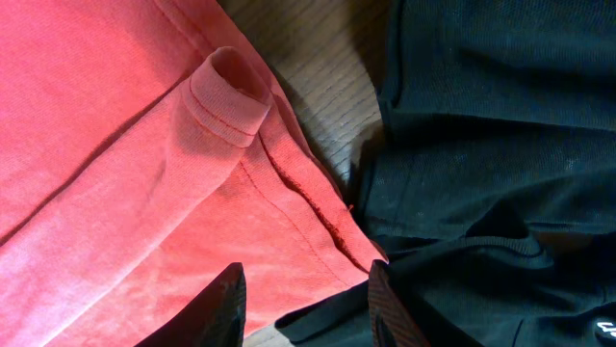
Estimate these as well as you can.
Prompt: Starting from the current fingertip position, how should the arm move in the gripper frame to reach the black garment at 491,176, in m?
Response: I can touch the black garment at 491,176 with my fingertips by moving 0.077 m to the right, 0.016 m up and 0.045 m forward.

